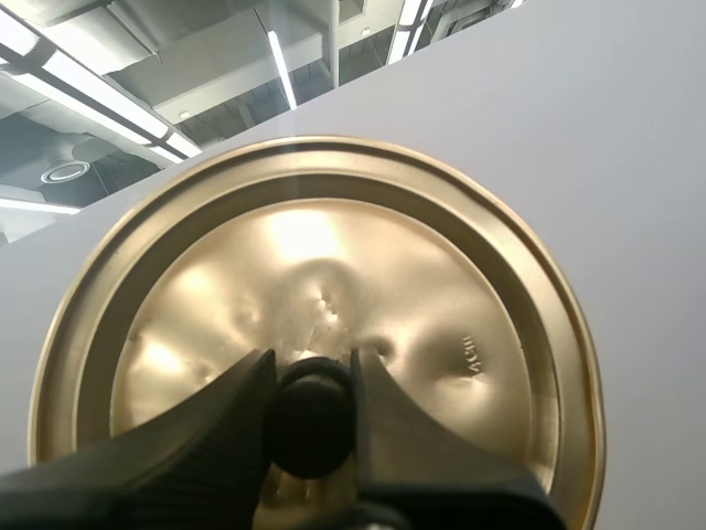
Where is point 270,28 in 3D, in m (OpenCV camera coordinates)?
(-0.441, -1.161, 2.152)

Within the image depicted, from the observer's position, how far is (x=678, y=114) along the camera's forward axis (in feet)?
0.992

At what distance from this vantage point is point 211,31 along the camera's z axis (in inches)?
78.99

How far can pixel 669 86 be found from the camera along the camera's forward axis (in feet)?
1.023

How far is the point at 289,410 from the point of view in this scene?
0.115 m

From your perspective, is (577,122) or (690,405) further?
(577,122)

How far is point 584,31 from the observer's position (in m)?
0.334

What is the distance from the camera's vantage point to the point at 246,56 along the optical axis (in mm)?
2289

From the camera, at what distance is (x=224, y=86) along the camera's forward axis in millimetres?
2408

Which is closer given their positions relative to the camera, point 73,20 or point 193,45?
point 73,20

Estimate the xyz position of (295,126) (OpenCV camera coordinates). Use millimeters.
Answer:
(-46, -97, 315)

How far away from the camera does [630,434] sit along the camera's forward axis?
0.809ft

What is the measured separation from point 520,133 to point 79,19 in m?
1.940

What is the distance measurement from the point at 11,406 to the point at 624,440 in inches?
15.14

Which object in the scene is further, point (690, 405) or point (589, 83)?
point (589, 83)

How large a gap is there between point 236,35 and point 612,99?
2197 millimetres

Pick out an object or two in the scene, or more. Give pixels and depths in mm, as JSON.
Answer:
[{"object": "lid knob", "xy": [312, 425], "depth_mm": 115}]

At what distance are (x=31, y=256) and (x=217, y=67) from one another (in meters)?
2.243
